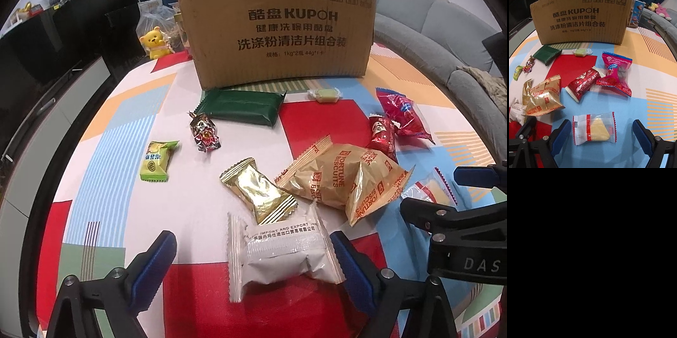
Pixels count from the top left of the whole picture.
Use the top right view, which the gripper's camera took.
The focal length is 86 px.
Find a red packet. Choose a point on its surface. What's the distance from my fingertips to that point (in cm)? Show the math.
Where the fingertips would meet: at (602, 119), depth: about 12.9 cm
Red packet: at (585, 84), depth: about 12.5 cm
Forward = object depth - fingertip depth = 12.5 - 12.9 = -0.4 cm
Right of the fingertips: about -2.5 cm
Down from the fingertips: about -5.2 cm
Distance = sqrt(forward^2 + right^2 + down^2) = sqrt((-0.4)^2 + (-2.5)^2 + (-5.2)^2) = 5.8 cm
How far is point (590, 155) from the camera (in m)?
0.10
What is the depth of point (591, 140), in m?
0.10
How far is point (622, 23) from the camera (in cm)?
13.0
